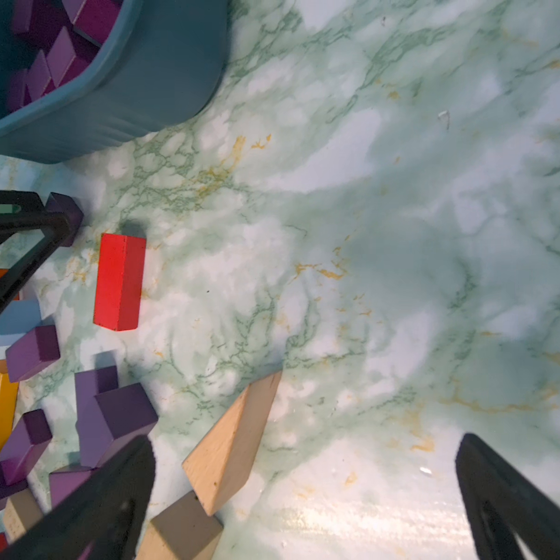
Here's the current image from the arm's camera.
The side of the image the purple brick @ (25, 446) must move toward to reach the purple cube @ (118, 416) is the right.
The purple brick @ (25, 446) is placed, relative to the tan block @ (184, 531), to the left in this shot.
If the purple brick @ (25, 446) were picked up and set down at the blue-grey bin @ (150, 80), it would have traveled across the image to the right.
The way the blue-grey bin @ (150, 80) must go, vertically in the frame, to land at the purple cube @ (118, 416) is down.
The vertical direction in the picture that takes the blue-grey bin @ (150, 80) to the tan block @ (184, 531) is down.
